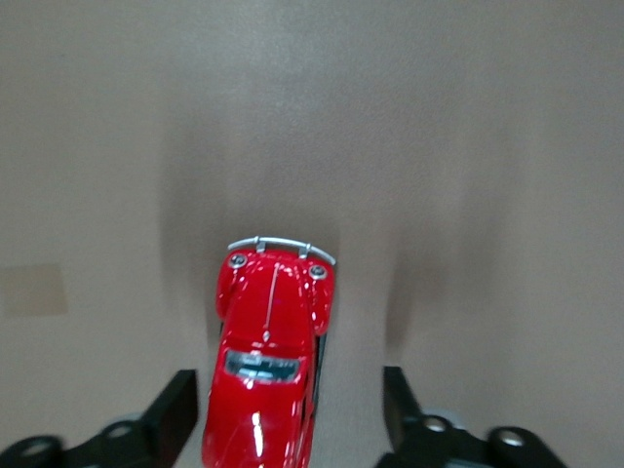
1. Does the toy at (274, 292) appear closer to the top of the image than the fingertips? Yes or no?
yes
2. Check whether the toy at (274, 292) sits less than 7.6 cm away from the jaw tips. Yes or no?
yes
